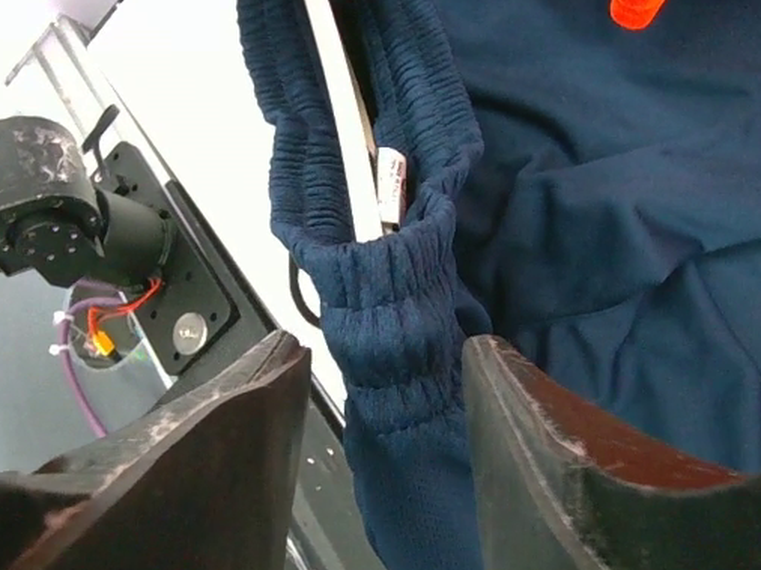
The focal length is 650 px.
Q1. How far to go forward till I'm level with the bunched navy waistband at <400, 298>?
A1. approx. 3.7cm

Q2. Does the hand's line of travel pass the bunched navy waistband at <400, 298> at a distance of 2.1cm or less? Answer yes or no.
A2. no

